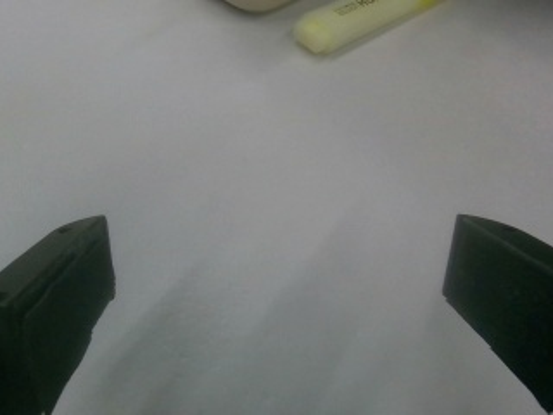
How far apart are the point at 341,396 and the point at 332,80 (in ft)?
0.48

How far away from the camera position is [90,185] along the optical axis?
0.15 meters

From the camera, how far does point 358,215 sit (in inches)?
5.98

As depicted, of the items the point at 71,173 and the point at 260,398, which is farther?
the point at 71,173

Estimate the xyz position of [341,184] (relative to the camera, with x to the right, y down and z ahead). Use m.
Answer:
(0.027, -0.010, 0.159)

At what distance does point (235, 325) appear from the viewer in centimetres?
12.4

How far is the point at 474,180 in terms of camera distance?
0.549ft

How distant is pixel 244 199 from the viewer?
0.15 meters

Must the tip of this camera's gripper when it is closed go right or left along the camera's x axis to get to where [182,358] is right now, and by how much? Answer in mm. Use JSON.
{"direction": "left", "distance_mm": 29}

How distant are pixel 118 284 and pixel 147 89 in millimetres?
101

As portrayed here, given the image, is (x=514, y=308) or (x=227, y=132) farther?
(x=227, y=132)

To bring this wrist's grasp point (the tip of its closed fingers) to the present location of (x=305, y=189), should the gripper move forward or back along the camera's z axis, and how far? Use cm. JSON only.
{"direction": "forward", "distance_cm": 4.2}

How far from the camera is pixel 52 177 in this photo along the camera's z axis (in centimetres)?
14.7

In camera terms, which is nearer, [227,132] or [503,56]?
[227,132]

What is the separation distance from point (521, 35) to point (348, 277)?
195 mm

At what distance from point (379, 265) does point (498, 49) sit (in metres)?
0.16

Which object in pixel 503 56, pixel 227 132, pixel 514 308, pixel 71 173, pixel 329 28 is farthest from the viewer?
pixel 503 56

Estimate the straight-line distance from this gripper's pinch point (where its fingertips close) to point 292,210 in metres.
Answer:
0.04

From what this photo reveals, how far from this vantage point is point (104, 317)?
120 millimetres

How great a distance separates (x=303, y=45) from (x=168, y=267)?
14.4 cm

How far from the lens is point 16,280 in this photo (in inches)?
2.37

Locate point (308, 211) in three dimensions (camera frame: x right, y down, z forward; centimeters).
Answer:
(1.2, 0.2, 15.0)

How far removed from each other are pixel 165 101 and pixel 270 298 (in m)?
0.11

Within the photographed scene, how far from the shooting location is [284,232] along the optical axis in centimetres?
14.4

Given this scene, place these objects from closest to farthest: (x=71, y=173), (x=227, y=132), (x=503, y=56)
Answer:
(x=71, y=173), (x=227, y=132), (x=503, y=56)

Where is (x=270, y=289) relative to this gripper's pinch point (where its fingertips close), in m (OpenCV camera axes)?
(-0.001, 0.021, 0.018)

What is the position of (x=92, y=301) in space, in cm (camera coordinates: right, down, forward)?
(-4.1, 2.1, 7.9)
